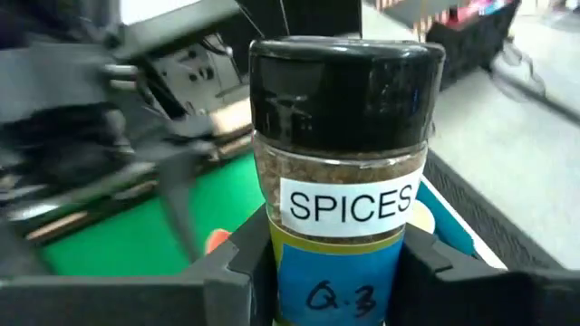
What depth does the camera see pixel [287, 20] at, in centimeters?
Pixel [287, 20] sits 203.0 cm from the camera.
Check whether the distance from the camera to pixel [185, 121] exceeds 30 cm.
No.
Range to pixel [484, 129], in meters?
Pixel [484, 129] sits 1.574 m from the camera.
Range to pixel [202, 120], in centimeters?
In camera coordinates, pixel [202, 120] has a depth of 21.7 cm.
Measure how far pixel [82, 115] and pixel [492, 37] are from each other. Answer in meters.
Straight-line distance, pixel [82, 115] to pixel [492, 37]: 2.101 m.
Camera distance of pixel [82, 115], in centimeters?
Relative to the camera, pixel [82, 115] sits at a depth of 16.2 cm.
